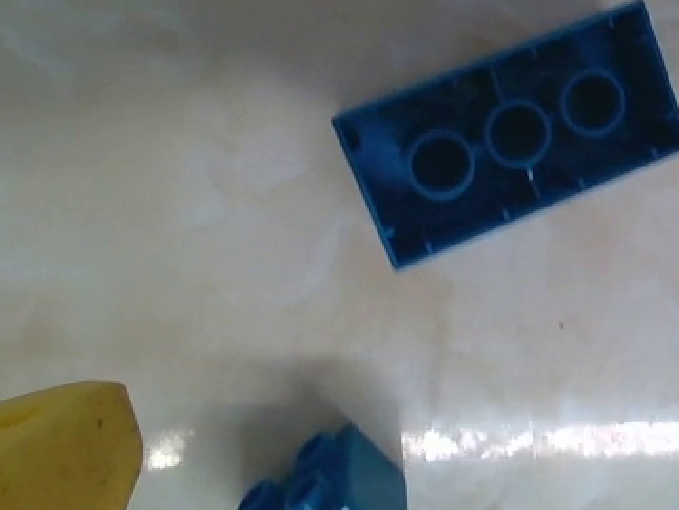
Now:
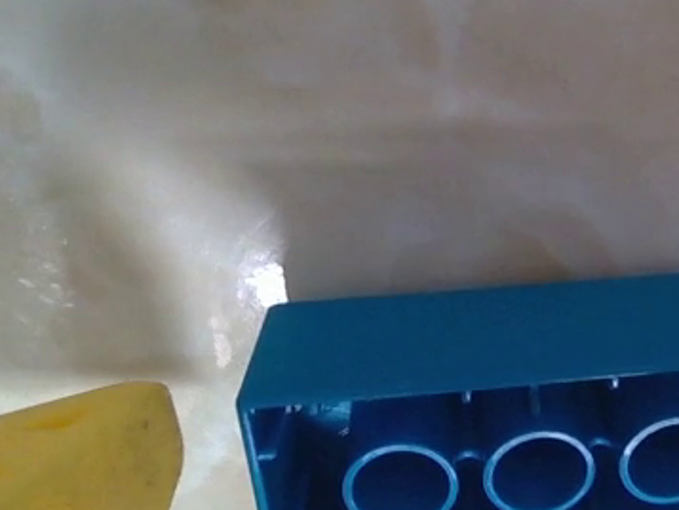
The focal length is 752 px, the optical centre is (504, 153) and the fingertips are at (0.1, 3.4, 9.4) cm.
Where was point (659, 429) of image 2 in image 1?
[575, 82]
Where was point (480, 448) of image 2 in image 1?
[477, 126]
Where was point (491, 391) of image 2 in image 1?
[468, 75]
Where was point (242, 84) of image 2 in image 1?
out of view
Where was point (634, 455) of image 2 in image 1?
[568, 104]
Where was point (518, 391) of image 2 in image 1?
[484, 79]
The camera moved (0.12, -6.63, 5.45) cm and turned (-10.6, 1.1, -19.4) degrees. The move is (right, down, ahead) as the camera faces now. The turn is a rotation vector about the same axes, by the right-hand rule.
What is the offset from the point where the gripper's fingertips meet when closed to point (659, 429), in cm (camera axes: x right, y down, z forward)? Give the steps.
In image 1: (575, 82)
Lens distortion: small
Corrected for the turn = (575, 82) rotated by (10.6, -1.1, 19.4) degrees = (607, -33)
Parallax in y = -33 − 429 = -462 px
Pixels from centre = -33 − 153 = -186 px
Depth = (focal length × move down − pixels from centre × move ahead) ÷ parallax = (752 × (-6.63) − (-186) × 5.45) ÷ (-462) = (-4985.76 − (-1013.7)) ÷ (-462) = -3972.06 ÷ (-462) = 8.6 cm
Right of the camera = (x − centre x) × depth ÷ focal length = (659 − 504) × 8.6 ÷ 752 = 1.8 cm
Down from the camera = (y − centre y) × depth ÷ focal length = (429 − 153) × 8.6 ÷ 752 = 3.2 cm
From the fingertips = (right, down, depth) − fingertips = (1.8, 3.2, 8.6) − (0.1, 3.4, 9.4) = (1.7, -0.2, -0.8) cm
If I closed now, would that point be between the fingertips? yes
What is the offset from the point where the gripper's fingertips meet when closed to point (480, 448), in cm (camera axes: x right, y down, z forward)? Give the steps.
In image 1: (477, 126)
Lens distortion: small
Corrected for the turn = (477, 126) rotated by (10.6, -1.1, 19.4) degrees = (496, -23)
Parallax in y = -23 − 448 = -471 px
Pixels from centre = -23 − 153 = -176 px
Depth = (focal length × move down − pixels from centre × move ahead) ÷ parallax = (752 × (-6.63) − (-176) × 5.45) ÷ (-471) = (-4985.76 − (-959.2)) ÷ (-471) = -4026.56 ÷ (-471) = 8.5 cm
Right of the camera = (x − centre x) × depth ÷ focal length = (480 − 504) × 8.5 ÷ 752 = -0.3 cm
Down from the camera = (y − centre y) × depth ÷ focal length = (448 − 153) × 8.5 ÷ 752 = 3.3 cm
From the fingertips = (right, down, depth) − fingertips = (-0.3, 3.3, 8.5) − (0.1, 3.4, 9.4) = (-0.4, -0.1, -0.9) cm
If I closed now, would that point be between the fingertips? yes
